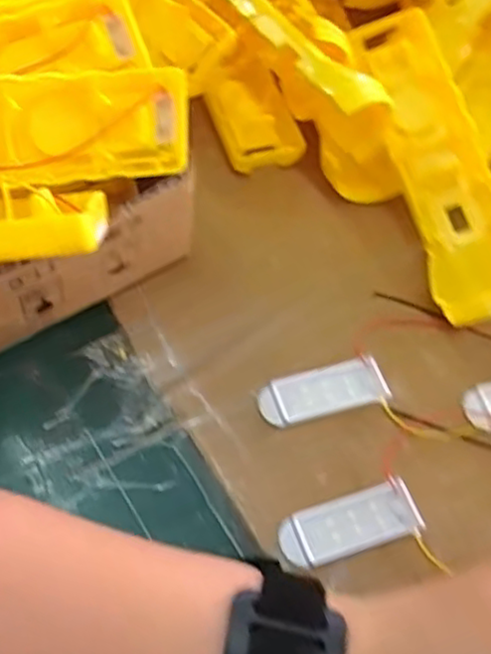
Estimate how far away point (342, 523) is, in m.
0.282
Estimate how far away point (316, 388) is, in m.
0.312
